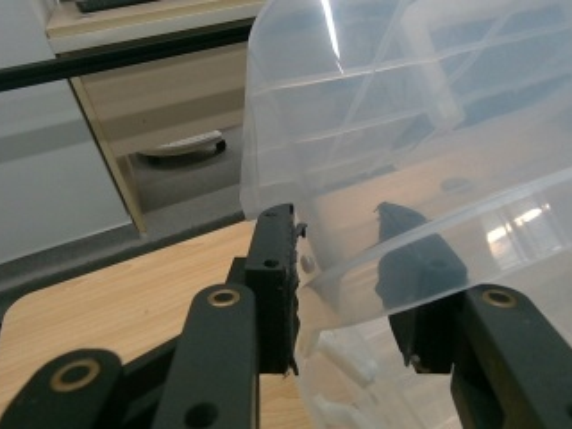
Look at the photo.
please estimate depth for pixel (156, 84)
1.27 meters.
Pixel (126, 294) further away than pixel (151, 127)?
No.
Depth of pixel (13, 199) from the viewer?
1.25 meters.
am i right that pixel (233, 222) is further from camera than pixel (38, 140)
Yes.
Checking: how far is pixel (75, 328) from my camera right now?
0.39 meters.
